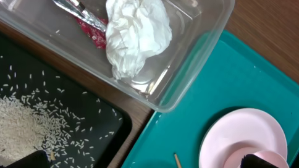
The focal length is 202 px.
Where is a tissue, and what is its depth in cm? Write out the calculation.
Location: (135, 25)
Endpoints: (106, 29), (171, 29)
Apparent size = 171 - 106 = 65 px
Physical size ~ 10.1 cm
Distance from the camera = focal length * physical size / apparent size = 202 * 10.1 / 65 = 31.4 cm
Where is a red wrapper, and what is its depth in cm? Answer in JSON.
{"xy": [73, 10], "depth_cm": 28.1}
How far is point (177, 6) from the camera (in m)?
0.348
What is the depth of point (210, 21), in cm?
29.4
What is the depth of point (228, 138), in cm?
38.0
